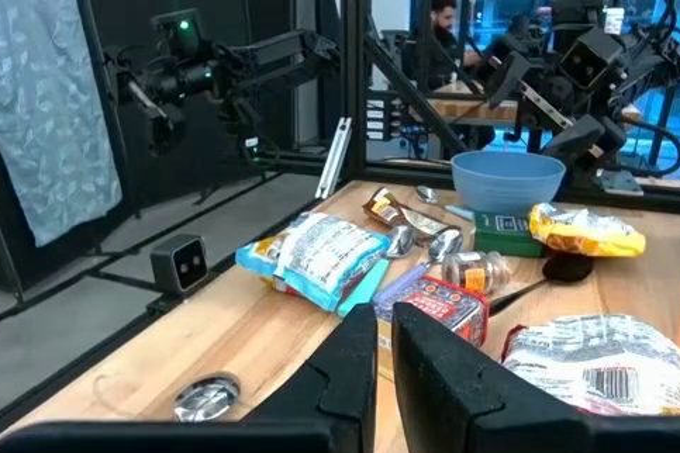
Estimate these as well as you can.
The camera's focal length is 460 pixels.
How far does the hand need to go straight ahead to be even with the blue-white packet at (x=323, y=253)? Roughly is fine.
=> 0.30 metres along the approach axis.
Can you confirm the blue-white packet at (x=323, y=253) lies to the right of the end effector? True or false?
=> False
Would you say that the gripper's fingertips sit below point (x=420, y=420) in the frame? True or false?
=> False.
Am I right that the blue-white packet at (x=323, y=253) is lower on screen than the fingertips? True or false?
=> False.
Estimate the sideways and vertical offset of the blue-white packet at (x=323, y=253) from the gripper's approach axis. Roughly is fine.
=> The gripper should go 0.03 metres left and 0.10 metres down.
